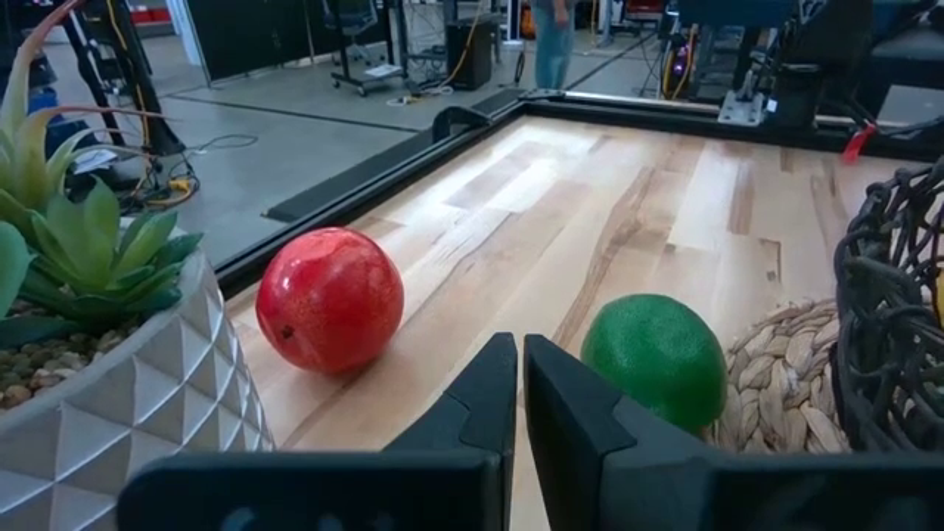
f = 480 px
Prompt: If the photo were rotated a quarter turn clockwise, would the red apple end up nearer the top or bottom?
a) top
b) bottom
Response: a

Prompt: Would cropping away the right half of this picture keep the red apple in view?
a) no
b) yes
Response: b

